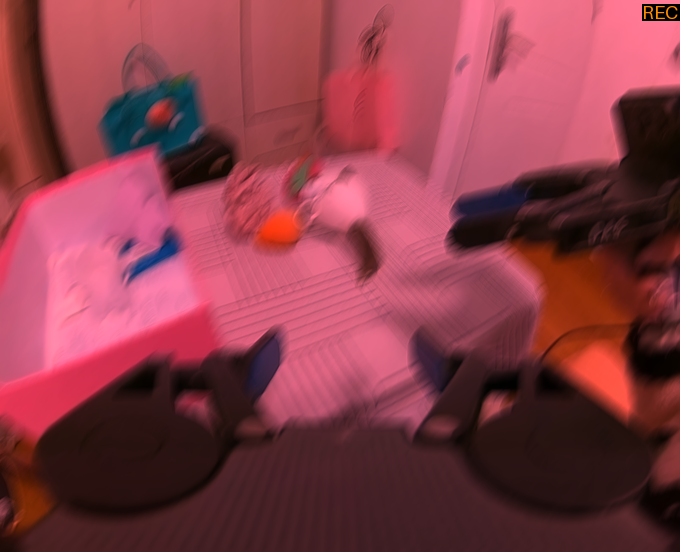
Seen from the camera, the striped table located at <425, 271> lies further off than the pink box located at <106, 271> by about 11.6 cm.
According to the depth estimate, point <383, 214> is 44.3 cm from the camera.
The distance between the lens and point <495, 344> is 32.6 cm.
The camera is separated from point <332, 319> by 30.6 cm.
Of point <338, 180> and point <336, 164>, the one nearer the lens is point <338, 180>.
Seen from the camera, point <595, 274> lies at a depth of 134.3 cm.
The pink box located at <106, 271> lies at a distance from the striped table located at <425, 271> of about 34.9 cm.
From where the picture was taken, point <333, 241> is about 39.1 cm away.
